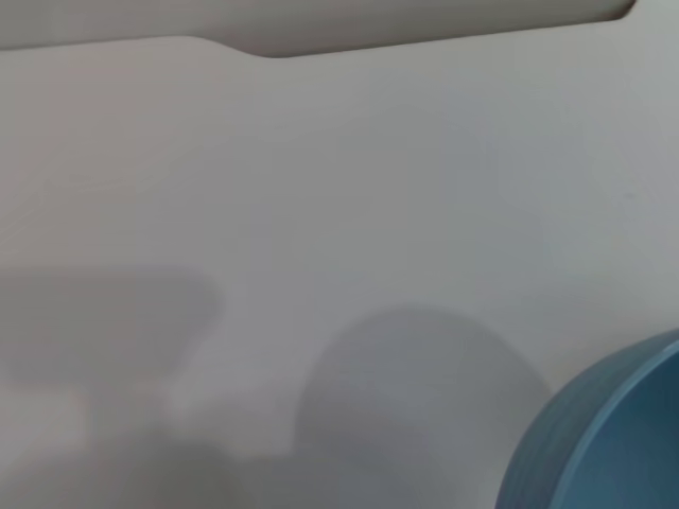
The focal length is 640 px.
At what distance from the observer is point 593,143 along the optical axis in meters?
0.436

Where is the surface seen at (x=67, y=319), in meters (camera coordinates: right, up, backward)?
(-0.116, -0.027, -0.285)

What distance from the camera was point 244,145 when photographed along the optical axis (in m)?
0.353

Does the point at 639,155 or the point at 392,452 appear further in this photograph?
the point at 639,155

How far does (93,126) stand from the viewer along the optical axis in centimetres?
33.2

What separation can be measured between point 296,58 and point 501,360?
213 millimetres

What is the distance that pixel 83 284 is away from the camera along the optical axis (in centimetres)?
29.4

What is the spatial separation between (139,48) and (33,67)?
56 mm

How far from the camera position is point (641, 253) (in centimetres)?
40.3

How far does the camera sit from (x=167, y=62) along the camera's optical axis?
363mm

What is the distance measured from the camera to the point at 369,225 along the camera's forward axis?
353mm

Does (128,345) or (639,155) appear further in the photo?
(639,155)

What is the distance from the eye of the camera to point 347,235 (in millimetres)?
345

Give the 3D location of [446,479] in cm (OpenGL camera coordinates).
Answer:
(5.3, -10.3, -30.1)

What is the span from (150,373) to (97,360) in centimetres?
2.3

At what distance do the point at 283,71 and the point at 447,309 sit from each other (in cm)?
17.0

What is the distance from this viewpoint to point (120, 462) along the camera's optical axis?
265 mm

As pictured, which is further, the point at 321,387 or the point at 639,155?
the point at 639,155

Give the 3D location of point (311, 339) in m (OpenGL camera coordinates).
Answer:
(-0.010, -0.040, -0.312)

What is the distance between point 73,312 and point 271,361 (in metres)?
0.090

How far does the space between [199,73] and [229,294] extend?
13.6 cm
